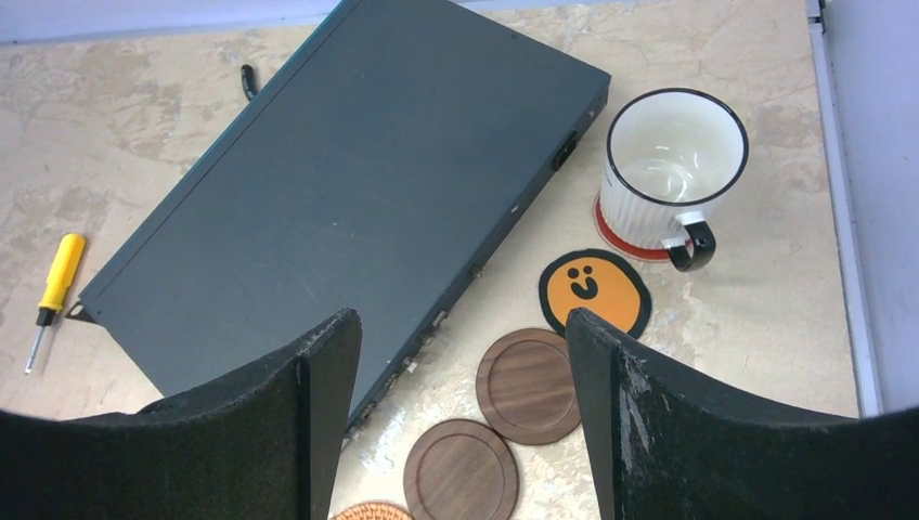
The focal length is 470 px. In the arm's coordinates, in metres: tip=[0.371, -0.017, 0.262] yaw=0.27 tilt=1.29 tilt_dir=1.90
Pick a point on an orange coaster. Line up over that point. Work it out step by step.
Orange coaster: at (592, 281)
Going straight down, the gripper lands at: (530, 399)
Error right in the picture ≈ 0.056 m
Error up in the picture ≈ 0.093 m
Picture right, in the arm's axes = (cos(yaw), sin(yaw)) = (cos(0.27), sin(0.27)) = (0.964, 0.267)
Picture up, in the arm's axes = (-sin(yaw), cos(yaw)) = (-0.267, 0.964)
Move = error right · picture right + error up · picture up = 0.056 · (0.964, 0.267) + 0.093 · (-0.267, 0.964) = (0.029, 0.105) m
Target = tip + move = (0.371, -0.017) + (0.029, 0.105) = (0.400, 0.088) m
Distance to move = √(0.029² + 0.105²) = 0.109 m
Already lined up (within 0.02 m)? 0.109 ≥ 0.02, so no
